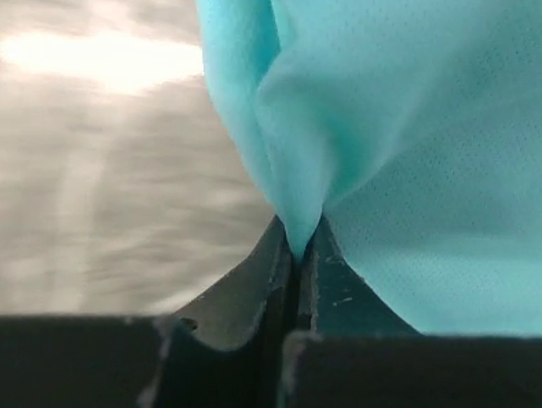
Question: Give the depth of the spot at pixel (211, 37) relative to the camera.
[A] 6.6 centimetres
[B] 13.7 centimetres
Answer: B

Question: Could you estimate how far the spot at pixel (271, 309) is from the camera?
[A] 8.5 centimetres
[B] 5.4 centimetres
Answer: A

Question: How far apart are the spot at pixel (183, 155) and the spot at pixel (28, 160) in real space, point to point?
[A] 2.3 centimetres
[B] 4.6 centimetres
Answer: B

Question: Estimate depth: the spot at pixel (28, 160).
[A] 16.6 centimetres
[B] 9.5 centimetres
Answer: A

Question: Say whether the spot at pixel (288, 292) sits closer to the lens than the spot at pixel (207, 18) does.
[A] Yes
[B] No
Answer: A

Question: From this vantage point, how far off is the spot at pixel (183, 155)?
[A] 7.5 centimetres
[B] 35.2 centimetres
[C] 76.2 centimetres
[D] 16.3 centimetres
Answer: D

